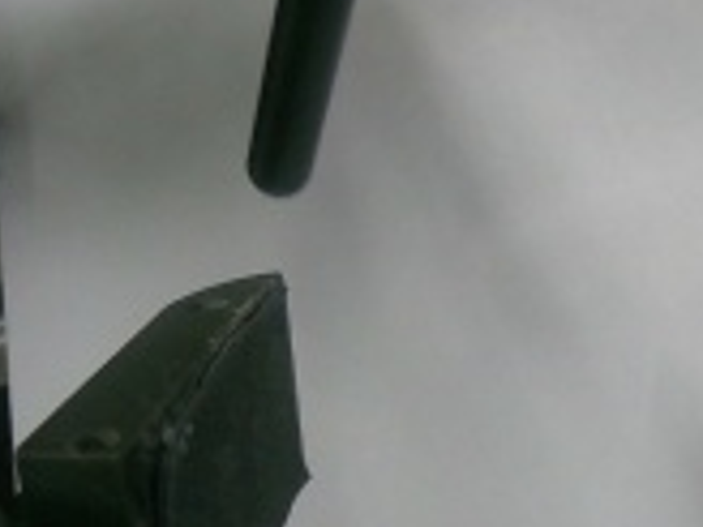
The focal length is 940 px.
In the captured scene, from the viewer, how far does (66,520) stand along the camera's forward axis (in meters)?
0.074

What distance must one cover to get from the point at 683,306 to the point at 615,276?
0.018 m

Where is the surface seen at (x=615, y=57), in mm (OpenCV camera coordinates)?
(69, -54, 241)

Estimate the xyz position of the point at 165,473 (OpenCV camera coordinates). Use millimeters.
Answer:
(-14, 16, 75)

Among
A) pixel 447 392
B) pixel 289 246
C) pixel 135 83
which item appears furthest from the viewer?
pixel 135 83

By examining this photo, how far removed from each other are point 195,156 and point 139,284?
0.153 ft

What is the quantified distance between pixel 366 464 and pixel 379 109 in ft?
0.365

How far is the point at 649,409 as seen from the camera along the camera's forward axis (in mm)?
174

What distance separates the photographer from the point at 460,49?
0.270 meters

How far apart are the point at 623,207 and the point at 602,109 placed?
0.113 feet

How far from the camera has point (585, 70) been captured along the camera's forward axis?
243 millimetres

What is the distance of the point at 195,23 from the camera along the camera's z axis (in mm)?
337

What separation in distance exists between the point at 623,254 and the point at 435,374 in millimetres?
49

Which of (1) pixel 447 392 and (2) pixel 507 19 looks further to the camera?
(2) pixel 507 19

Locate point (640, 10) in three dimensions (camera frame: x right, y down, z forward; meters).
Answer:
(0.078, -0.069, 0.249)

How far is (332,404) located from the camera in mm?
210

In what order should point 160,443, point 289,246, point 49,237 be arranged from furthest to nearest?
1. point 49,237
2. point 289,246
3. point 160,443

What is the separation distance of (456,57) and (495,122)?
0.032 m

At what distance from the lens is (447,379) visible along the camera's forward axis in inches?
7.87

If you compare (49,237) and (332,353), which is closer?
(332,353)

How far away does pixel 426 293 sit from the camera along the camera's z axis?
0.218 m

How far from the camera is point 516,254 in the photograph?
213 mm
